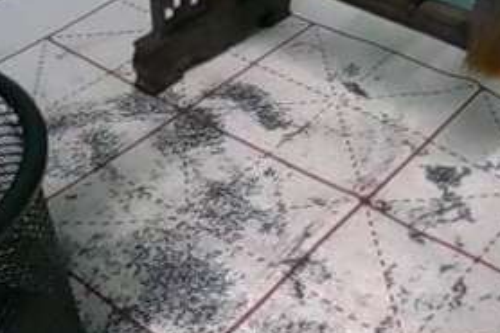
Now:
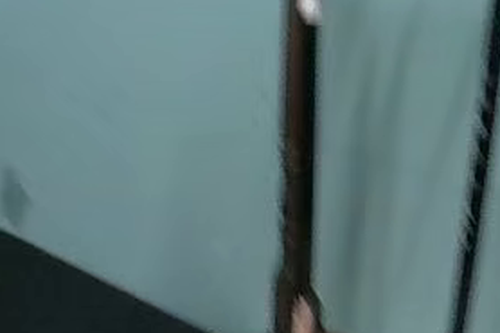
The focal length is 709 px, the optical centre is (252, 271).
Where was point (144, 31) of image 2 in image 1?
out of view
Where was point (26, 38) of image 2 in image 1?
out of view
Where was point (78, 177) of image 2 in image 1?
out of view
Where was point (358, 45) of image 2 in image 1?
out of view
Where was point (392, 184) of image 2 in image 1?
out of view
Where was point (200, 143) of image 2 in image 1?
out of view
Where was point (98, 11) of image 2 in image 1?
out of view
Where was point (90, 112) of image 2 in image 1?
out of view
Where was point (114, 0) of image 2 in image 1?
out of view
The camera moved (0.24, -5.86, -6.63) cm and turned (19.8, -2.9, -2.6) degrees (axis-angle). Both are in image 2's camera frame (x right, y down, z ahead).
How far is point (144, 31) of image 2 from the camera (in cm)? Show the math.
Match in image 1: out of view, so can't triangulate
Estimated depth ≈ 52.1 cm
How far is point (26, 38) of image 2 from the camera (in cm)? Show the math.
Match in image 1: out of view, so can't triangulate
Estimated depth ≈ 62.7 cm
